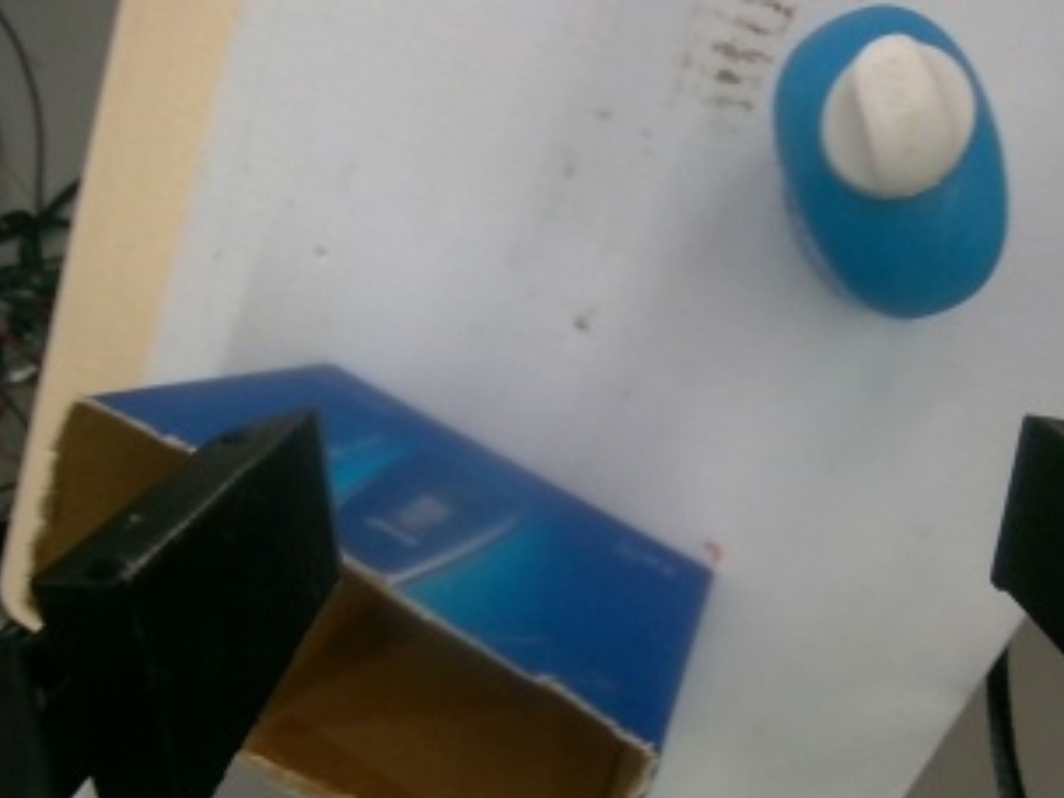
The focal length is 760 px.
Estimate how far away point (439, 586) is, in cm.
27.2
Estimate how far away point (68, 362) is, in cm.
48.9
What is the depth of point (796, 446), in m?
0.374
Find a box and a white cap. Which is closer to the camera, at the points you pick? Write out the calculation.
Box: pixel (467, 719), depth ≈ 35.4 cm
White cap: pixel (901, 103), depth ≈ 16.3 cm
Compare the depths: 16.3 < 35.4
Answer: white cap
